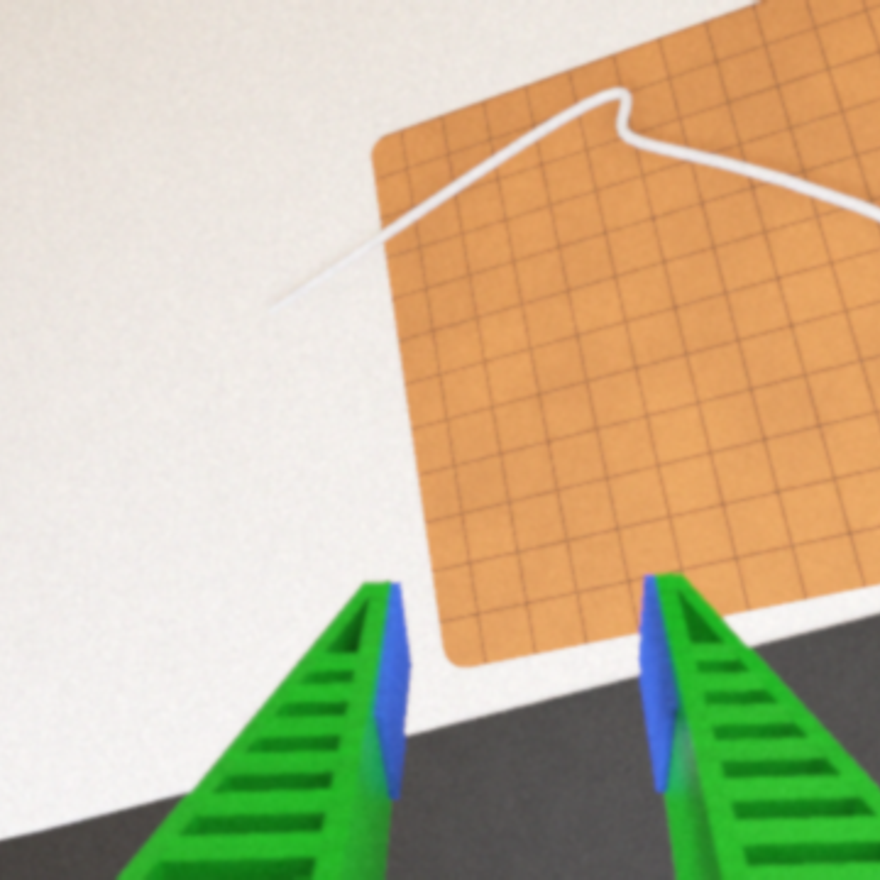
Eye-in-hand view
Query: How far off are the gripper fingertips from the spot at pixel 262,353?
[1] 150.9 centimeters
[2] 36.7 centimeters
[3] 74.4 centimeters
Result: [2] 36.7 centimeters
Query: would 20 centimeters of forward travel leave the gripper short of the spot at pixel 690,223
[1] Yes
[2] No
Result: [1] Yes
Query: so is the spot at pixel 690,223 left of the tool tip or what
[1] No
[2] Yes
Result: [1] No
